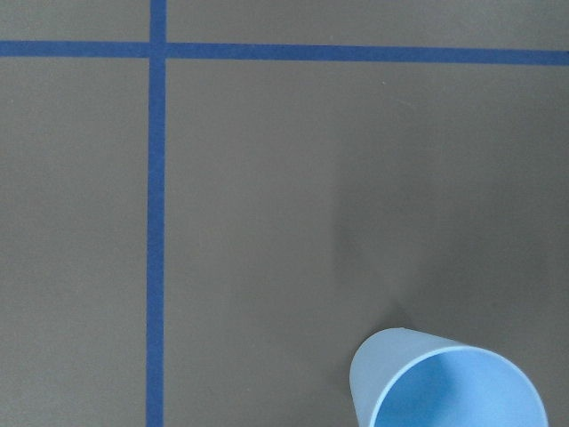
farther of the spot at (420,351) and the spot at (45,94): spot at (45,94)
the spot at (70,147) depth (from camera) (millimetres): 251
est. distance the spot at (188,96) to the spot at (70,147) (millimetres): 78
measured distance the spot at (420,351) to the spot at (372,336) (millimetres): 69
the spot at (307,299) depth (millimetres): 256
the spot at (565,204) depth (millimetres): 268
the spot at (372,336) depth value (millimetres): 254
